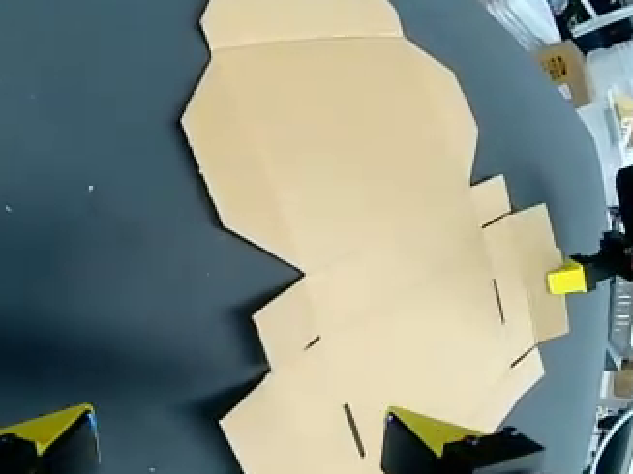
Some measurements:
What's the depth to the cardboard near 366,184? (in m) 0.261 m
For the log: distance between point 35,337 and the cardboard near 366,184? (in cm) 20.8 cm
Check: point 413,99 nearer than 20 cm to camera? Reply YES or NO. NO
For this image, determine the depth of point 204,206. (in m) 0.199 m
